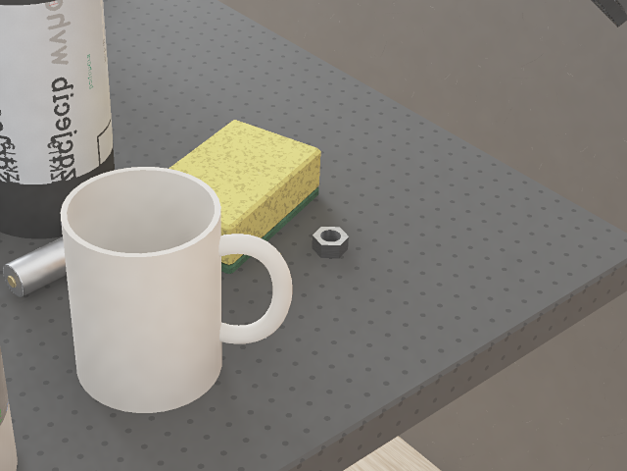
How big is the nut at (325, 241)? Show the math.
Actual span ~ 2.1 cm
Edges: (313, 241), (347, 243)
Apparent span = sqrt((347 - 313)**2 + (243 - 241)**2) = 34 px
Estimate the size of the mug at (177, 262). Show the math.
Actual span ~ 12.0 cm
Edges: (167, 169), (192, 400)
Apparent span = sqrt((192 - 167)**2 + (400 - 169)**2) = 232 px
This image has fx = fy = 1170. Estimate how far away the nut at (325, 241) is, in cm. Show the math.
Distance from the camera = focal length * actual span / apparent span = 1170 * 2.1 / 34 = 72.3 cm
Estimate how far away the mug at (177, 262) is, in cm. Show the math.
Distance from the camera = focal length * actual span / apparent span = 1170 * 12.0 / 232 = 60.5 cm
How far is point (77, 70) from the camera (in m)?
0.670
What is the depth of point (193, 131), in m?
0.832
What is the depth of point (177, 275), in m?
0.559
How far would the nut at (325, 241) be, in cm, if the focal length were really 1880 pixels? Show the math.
Distance from the camera = focal length * actual span / apparent span = 1880 * 2.1 / 34 = 116.1 cm
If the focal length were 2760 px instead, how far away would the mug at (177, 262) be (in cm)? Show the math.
Distance from the camera = focal length * actual span / apparent span = 2760 * 12.0 / 232 = 142.8 cm
